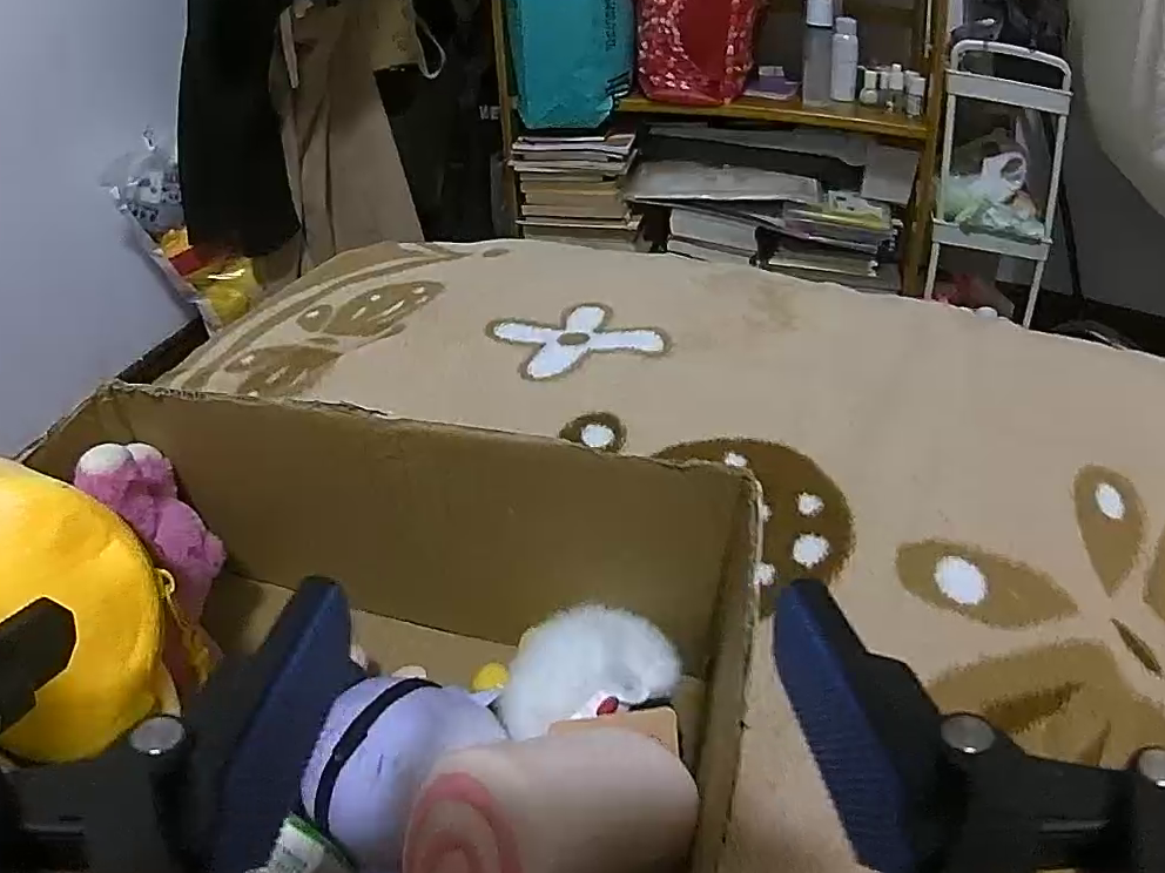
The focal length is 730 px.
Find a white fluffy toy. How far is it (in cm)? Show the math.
Position in the image: (590, 667)
Endpoints: (503, 686), (669, 638)
Apparent span = sqrt((669 - 503)**2 + (686 - 638)**2) = 173 px
Real span ~ 5.6 cm
Distance = focal length * real span / apparent span = 730 * 5.6 / 173 = 23.6 cm
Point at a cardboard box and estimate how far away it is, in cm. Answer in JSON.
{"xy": [472, 491], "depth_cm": 22.3}
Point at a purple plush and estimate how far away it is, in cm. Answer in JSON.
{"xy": [390, 737], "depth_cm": 19.4}
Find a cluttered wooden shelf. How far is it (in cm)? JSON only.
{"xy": [707, 68], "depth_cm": 100.1}
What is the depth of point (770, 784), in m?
0.220
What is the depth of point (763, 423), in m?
0.382
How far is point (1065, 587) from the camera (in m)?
0.269
